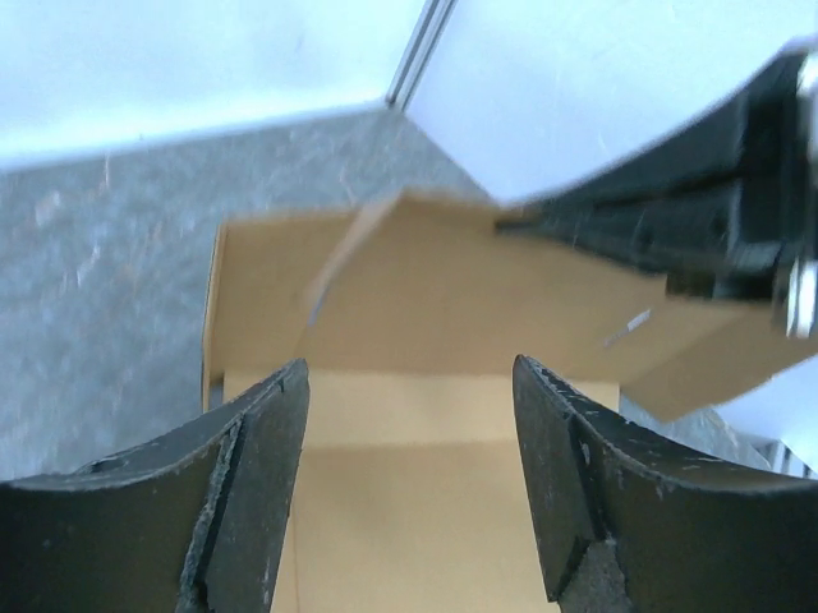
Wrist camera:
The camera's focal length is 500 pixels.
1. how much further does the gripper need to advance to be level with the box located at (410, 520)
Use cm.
4.0 cm forward.
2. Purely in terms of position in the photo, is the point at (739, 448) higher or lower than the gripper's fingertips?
Lower.
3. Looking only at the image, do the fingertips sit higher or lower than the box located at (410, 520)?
Higher.
